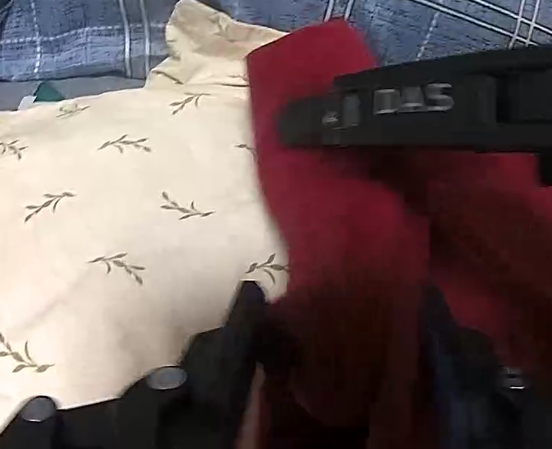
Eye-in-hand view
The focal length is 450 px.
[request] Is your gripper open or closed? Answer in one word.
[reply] Open
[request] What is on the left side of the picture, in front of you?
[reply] It is a cream-coloured fabric printed with small leafy sprigs.
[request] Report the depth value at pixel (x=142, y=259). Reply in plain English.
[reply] Pixel (x=142, y=259) sits 0.184 metres from the camera.
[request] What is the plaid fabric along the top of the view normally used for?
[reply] Plaid fabric like that is normally used for bedding or clothing.
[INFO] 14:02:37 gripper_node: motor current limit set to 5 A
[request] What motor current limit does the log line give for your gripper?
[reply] 5 A
